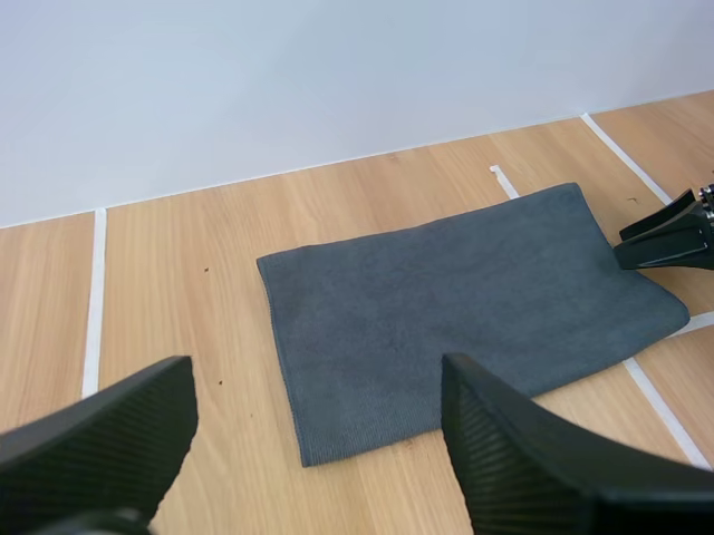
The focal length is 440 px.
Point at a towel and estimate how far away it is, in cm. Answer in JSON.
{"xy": [459, 307], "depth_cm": 39.3}
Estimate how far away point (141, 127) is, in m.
0.413
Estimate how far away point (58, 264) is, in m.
0.428
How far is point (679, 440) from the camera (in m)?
0.335
